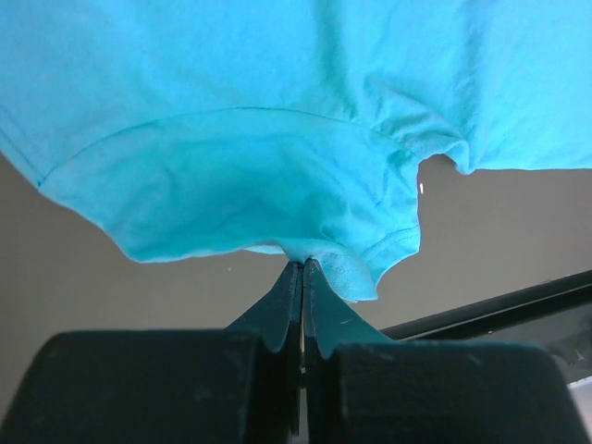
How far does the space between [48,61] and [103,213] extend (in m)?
0.074

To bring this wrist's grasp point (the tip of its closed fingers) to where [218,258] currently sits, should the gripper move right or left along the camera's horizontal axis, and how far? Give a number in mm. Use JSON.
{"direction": "left", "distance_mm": 52}

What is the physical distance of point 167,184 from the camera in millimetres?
195

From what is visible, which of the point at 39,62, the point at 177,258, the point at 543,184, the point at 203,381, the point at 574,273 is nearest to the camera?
the point at 203,381

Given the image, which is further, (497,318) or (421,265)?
(497,318)

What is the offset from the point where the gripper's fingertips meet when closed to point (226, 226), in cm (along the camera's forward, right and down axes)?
(5.9, -4.4, -1.7)

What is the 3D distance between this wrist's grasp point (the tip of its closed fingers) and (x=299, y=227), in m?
0.068

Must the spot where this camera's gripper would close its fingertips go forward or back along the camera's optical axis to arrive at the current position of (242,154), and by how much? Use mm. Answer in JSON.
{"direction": "forward", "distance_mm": 50}

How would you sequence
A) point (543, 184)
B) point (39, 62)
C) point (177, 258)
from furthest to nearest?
point (543, 184) → point (177, 258) → point (39, 62)

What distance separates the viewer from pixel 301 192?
0.213 metres

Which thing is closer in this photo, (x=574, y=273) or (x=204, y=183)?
(x=204, y=183)

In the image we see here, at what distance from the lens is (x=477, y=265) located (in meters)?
0.284

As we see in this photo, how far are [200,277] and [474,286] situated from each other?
0.710ft

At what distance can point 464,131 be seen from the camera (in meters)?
0.218

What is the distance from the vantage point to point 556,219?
28.1 centimetres

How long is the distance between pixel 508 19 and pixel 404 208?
118 millimetres

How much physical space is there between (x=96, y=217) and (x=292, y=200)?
10.7cm

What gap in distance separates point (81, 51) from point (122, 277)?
124 millimetres

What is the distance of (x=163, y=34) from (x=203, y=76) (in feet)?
0.079

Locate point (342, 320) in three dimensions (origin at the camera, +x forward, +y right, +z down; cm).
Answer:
(8.5, 1.0, 2.3)

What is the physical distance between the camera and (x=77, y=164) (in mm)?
179

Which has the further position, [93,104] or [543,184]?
[543,184]

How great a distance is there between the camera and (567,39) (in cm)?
21.1

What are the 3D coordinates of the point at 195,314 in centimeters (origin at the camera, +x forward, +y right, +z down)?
(24.2, -7.1, 6.1)

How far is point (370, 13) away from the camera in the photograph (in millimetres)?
176

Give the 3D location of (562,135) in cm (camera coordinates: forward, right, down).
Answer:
(24.3, 17.8, -5.9)

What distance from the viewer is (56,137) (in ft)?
0.570
